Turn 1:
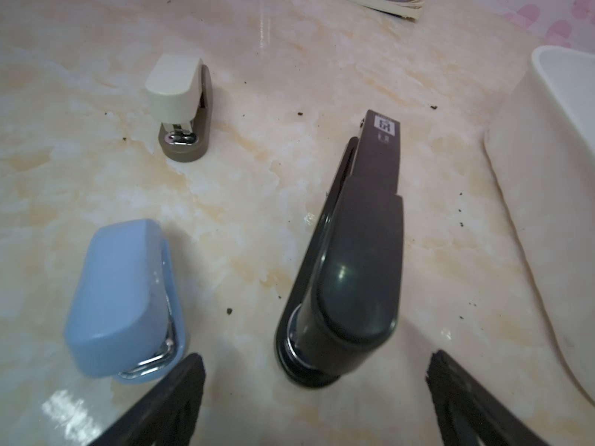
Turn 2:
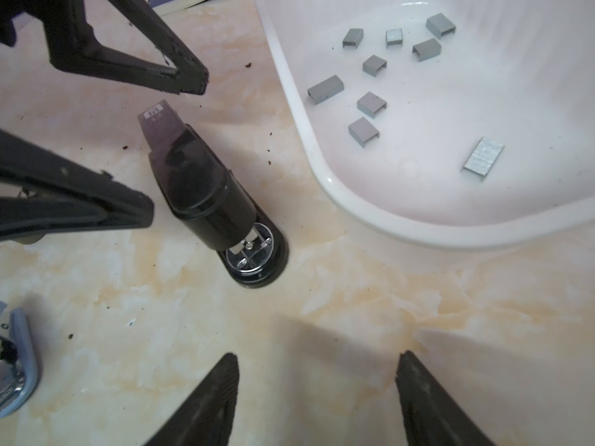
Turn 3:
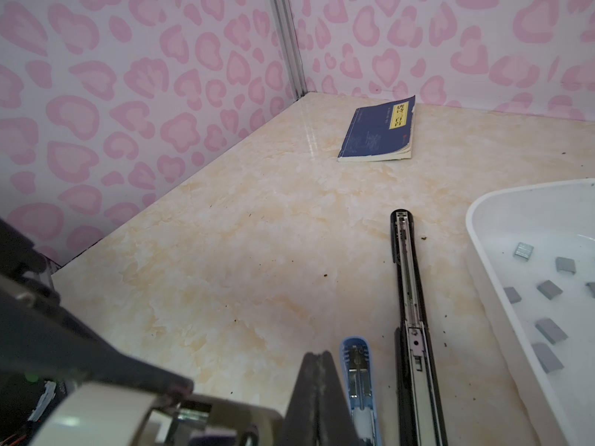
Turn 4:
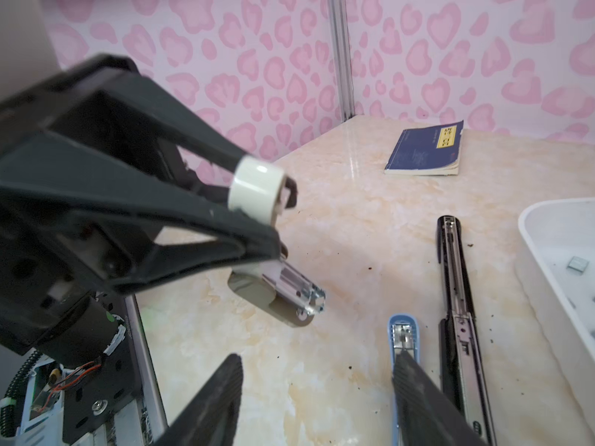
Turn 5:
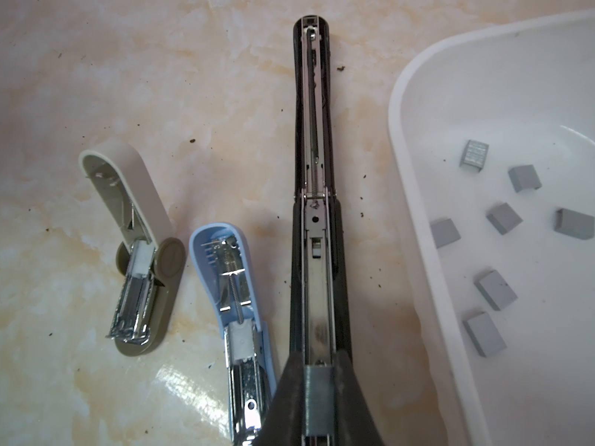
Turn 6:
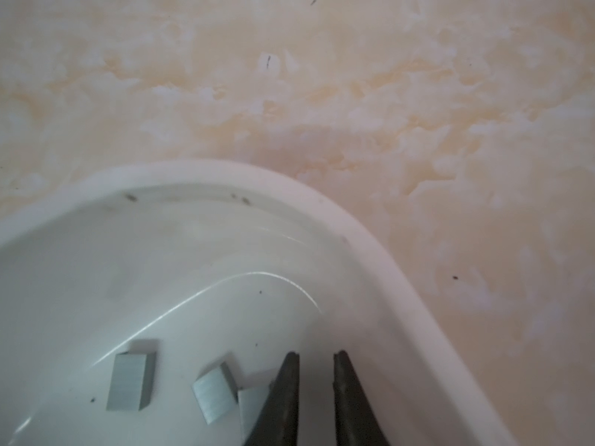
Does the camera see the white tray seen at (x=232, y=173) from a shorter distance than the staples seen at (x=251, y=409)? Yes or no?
Yes.
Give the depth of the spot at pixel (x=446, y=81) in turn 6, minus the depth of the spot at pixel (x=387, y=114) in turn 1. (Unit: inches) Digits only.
-3.3
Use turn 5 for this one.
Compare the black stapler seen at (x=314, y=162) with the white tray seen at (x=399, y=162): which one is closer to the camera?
white tray
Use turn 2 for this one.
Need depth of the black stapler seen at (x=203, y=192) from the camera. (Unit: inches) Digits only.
3.9
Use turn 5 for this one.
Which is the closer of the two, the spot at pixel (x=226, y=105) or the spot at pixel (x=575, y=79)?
spot at pixel (x=575, y=79)
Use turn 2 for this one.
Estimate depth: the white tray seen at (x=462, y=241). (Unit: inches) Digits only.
2.5
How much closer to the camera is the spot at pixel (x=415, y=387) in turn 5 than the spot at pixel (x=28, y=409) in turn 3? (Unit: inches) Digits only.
6.0
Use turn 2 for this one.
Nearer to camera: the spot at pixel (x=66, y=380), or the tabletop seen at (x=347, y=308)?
tabletop seen at (x=347, y=308)
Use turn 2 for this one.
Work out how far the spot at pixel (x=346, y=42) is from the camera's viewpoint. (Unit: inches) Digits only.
8.6
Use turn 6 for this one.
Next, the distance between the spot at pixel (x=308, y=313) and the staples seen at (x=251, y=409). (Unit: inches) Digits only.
1.5
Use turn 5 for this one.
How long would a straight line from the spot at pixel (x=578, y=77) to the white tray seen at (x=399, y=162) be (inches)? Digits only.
5.5
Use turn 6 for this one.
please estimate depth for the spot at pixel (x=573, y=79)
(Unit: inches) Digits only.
5.0
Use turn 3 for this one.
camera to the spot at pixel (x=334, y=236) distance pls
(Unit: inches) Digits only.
13.8
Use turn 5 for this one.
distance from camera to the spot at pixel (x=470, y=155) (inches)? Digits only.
6.2
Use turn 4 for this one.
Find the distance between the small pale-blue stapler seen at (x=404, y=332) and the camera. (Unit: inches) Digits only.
8.8
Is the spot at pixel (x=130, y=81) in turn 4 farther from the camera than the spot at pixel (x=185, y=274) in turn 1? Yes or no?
No.
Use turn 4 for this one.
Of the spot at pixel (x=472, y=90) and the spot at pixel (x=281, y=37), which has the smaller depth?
spot at pixel (x=472, y=90)
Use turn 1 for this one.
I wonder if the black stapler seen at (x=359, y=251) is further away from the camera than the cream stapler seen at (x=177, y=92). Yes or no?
No.
